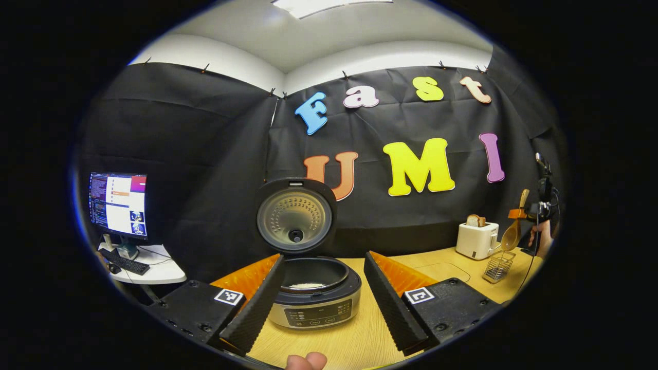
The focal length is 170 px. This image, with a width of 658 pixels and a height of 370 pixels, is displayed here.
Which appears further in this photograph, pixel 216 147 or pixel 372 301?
pixel 216 147

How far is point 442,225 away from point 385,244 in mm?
292

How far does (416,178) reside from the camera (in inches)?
25.83

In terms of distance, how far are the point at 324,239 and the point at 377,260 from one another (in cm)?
31.6

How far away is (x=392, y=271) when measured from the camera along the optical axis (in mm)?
102

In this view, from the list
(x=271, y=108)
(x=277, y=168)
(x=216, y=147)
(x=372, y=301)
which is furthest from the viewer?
(x=271, y=108)

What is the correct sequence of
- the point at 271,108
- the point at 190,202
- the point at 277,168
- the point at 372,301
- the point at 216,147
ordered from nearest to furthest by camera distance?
the point at 372,301, the point at 190,202, the point at 216,147, the point at 277,168, the point at 271,108

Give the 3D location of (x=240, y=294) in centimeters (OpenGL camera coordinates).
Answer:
(-4.9, -6.9, -6.2)

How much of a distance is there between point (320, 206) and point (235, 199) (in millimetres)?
662

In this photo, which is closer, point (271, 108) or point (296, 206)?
point (296, 206)

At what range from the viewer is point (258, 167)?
981 mm

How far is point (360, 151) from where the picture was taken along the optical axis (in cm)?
81.7

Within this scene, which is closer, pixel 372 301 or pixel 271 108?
pixel 372 301

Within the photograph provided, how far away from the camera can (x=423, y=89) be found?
2.077 feet

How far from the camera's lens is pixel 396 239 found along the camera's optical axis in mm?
679

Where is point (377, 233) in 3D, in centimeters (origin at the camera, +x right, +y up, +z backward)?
(22.9, -24.4, -70.6)

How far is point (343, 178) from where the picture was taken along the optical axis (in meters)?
0.83

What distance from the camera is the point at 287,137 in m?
1.04

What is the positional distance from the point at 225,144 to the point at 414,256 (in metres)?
1.21

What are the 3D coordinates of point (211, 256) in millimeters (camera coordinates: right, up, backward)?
(-641, -432, -644)

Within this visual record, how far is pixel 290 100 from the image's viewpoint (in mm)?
1116

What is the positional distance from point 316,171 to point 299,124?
0.44 metres

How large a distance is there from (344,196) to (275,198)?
489 millimetres
